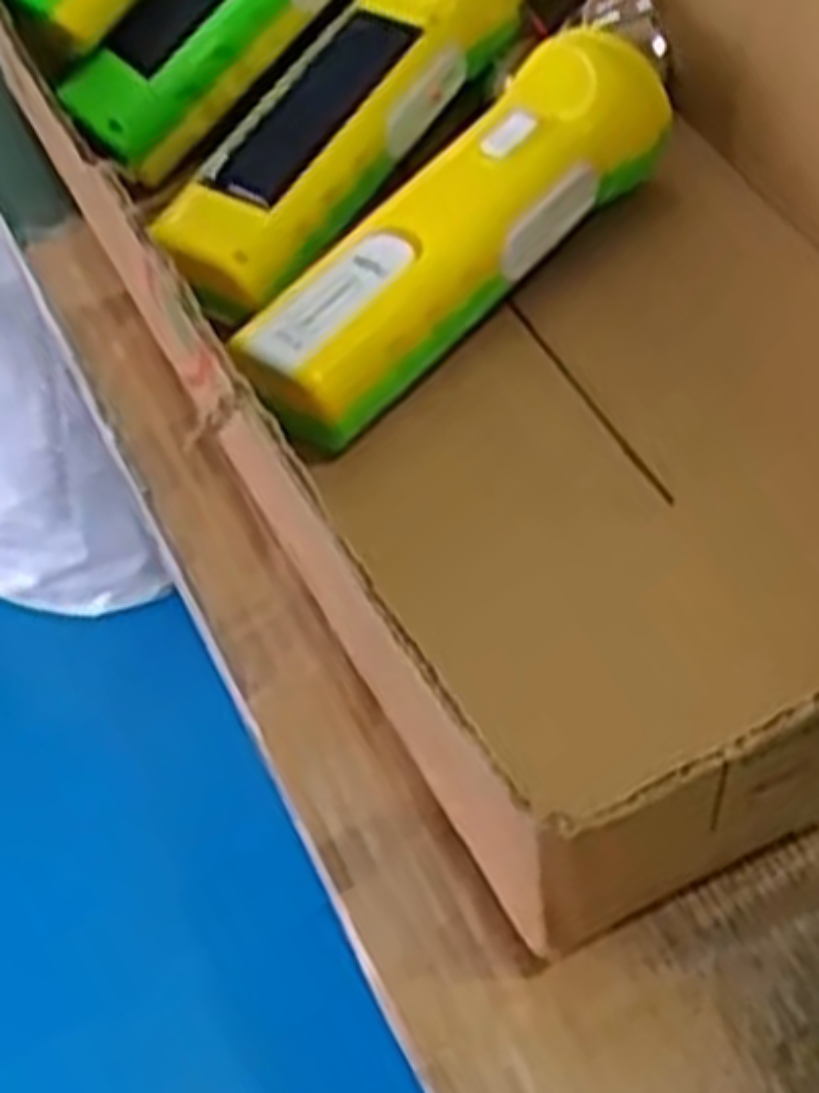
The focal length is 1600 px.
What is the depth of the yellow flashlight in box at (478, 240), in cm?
49.5
